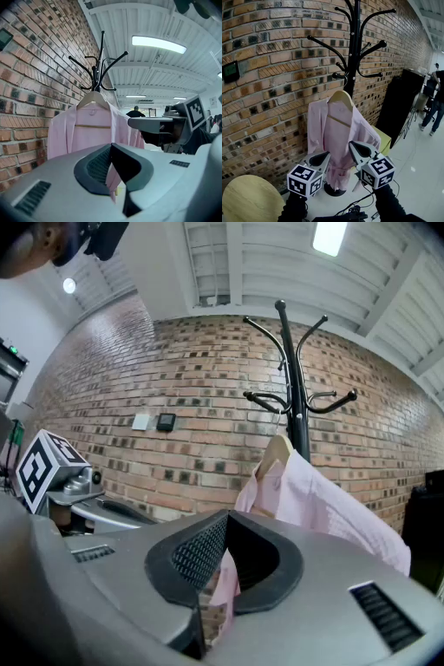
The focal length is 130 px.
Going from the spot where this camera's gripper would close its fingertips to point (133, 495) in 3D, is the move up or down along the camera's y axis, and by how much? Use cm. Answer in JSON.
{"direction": "down", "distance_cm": 20.8}

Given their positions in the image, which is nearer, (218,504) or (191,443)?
(218,504)

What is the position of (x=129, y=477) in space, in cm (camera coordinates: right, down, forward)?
(-48.1, 17.6, 60.0)

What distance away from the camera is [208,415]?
2.088 feet

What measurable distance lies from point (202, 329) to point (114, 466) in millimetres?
1183

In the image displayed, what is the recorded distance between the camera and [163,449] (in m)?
0.617

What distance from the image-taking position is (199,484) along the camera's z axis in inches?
21.93

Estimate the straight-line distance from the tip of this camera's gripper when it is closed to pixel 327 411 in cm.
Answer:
30.0

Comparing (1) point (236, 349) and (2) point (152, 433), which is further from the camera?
(1) point (236, 349)

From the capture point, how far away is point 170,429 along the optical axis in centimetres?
63.5

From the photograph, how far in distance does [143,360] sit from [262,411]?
96.3 cm

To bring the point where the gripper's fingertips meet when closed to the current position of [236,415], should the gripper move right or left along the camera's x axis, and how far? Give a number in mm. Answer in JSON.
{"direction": "right", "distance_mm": 76}

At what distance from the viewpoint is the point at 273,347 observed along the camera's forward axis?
739 mm

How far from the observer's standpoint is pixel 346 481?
49.0 cm

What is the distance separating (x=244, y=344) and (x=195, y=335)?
40.8 centimetres

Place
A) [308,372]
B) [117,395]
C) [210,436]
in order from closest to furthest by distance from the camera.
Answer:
[210,436] → [308,372] → [117,395]

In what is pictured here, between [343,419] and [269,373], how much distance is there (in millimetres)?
508

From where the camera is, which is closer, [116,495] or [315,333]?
[116,495]

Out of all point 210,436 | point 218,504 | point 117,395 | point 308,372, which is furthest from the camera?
point 117,395

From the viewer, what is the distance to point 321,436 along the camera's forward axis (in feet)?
1.843

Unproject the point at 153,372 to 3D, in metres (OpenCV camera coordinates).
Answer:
(-0.464, -0.480, 0.767)

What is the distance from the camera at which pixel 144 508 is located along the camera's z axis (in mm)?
554

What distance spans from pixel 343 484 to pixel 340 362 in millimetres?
927

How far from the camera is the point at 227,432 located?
1.981 feet

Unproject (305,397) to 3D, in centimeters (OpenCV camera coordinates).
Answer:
(20.9, -11.6, 28.2)

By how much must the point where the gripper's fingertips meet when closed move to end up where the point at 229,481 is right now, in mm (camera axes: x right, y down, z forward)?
(37, 111, 440)

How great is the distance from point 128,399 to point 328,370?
4.508 ft
